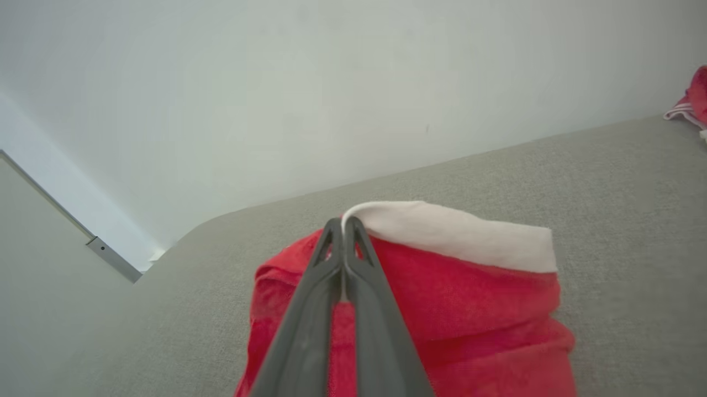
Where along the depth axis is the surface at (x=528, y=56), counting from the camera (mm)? 396mm
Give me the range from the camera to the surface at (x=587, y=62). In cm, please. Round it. 38cm
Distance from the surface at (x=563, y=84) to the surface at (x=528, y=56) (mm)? 70mm
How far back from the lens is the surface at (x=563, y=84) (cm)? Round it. 40cm
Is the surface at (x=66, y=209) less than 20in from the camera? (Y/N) N
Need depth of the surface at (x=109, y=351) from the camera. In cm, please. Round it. 36cm
